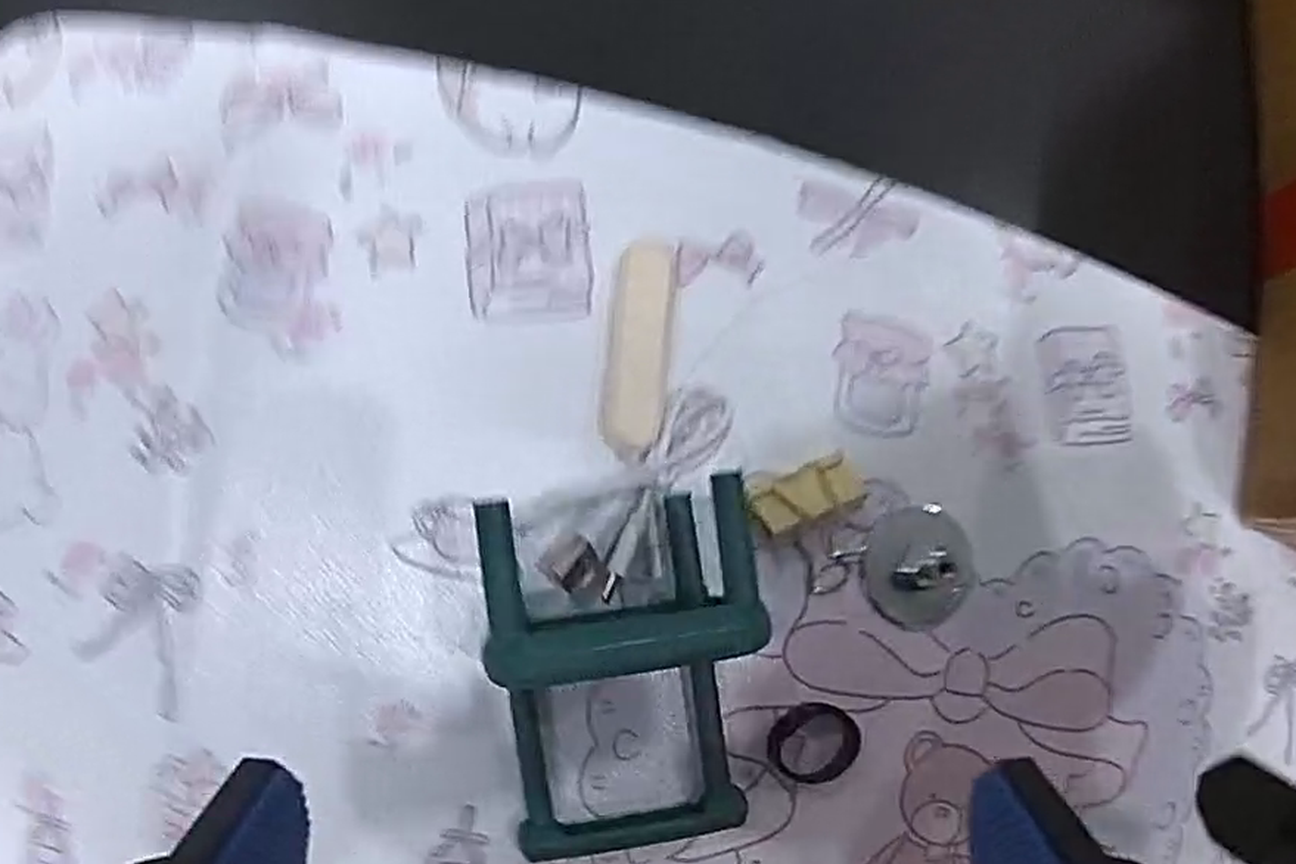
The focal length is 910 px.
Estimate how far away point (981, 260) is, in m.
0.281
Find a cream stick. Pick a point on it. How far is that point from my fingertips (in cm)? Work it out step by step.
Where the fingertips would meet: at (636, 751), depth: about 13.1 cm
Cream stick: at (640, 348), depth: about 25.9 cm
Ahead = object depth - fingertip depth = 25.9 - 13.1 = 12.8 cm
Right of the fingertips: about 0.1 cm
Down from the fingertips: about -8.3 cm
Distance = sqrt(ahead^2 + right^2 + down^2) = sqrt(12.8^2 + 0.1^2 + (-8.3)^2) = 15.3 cm
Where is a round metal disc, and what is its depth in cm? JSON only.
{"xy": [920, 562], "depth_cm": 26.9}
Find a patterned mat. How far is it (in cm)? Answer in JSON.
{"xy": [146, 370], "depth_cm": 23.8}
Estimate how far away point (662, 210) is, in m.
0.265
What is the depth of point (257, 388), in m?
0.243
